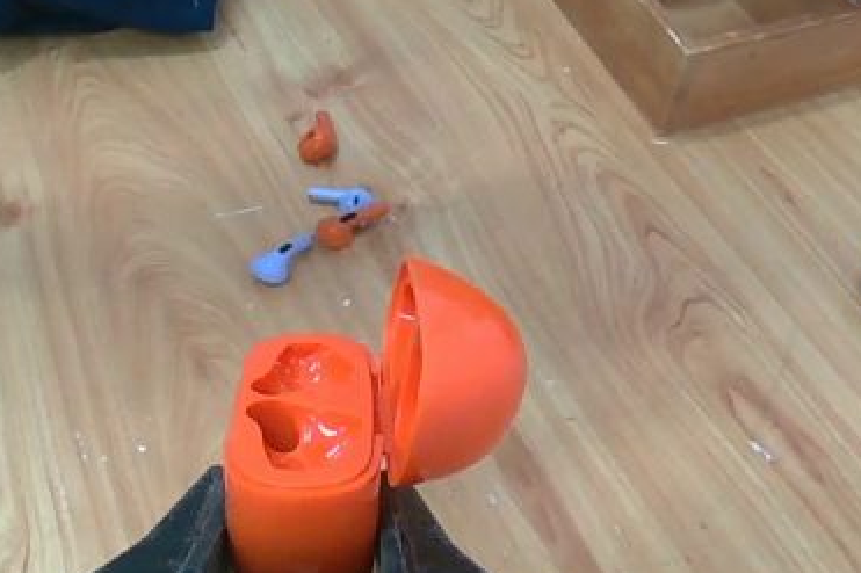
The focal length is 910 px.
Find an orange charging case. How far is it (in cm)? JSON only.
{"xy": [326, 416], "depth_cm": 12.5}
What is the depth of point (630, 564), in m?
0.31
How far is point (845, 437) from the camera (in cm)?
33.7
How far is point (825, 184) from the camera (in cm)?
40.8
